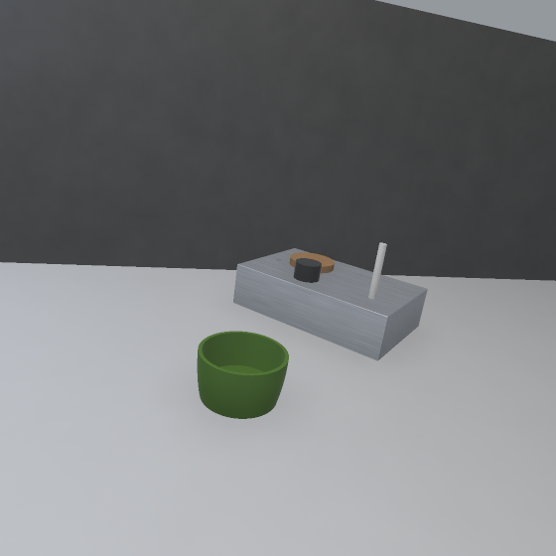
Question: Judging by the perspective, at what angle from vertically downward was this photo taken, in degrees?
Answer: 71

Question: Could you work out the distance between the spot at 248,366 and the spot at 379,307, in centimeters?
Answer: 13.7

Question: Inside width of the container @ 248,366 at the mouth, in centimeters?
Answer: 5.9

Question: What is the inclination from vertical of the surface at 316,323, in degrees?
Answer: 0

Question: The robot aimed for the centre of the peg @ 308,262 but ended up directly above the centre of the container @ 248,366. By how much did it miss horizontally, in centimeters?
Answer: 16.4

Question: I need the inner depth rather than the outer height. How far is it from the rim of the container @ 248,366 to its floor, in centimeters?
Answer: 2.7

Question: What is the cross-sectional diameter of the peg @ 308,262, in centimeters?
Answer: 2.6

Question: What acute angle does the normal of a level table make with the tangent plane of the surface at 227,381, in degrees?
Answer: 2

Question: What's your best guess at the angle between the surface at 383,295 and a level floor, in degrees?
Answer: 0

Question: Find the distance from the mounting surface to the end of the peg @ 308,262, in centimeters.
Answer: 1.7

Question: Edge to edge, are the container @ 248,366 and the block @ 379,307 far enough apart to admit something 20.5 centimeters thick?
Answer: no

